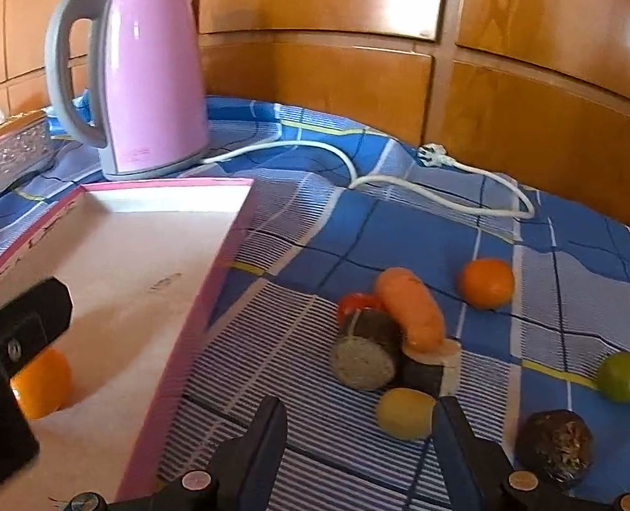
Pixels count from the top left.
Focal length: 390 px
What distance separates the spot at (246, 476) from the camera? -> 75 mm
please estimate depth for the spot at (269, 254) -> 290 mm
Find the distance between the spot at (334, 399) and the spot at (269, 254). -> 134 mm
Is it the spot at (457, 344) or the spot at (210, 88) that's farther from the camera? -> the spot at (210, 88)
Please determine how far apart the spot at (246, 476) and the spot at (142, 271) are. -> 221 mm
